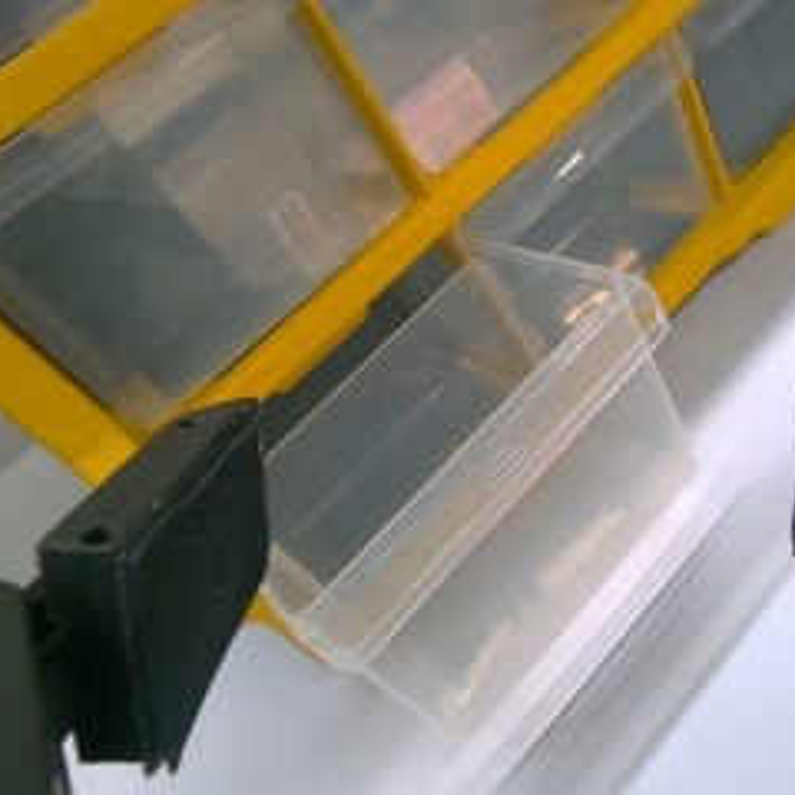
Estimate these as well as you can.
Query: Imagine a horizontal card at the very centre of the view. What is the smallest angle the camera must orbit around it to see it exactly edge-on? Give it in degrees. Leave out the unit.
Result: 32
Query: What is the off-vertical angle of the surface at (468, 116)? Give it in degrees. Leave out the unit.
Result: 1
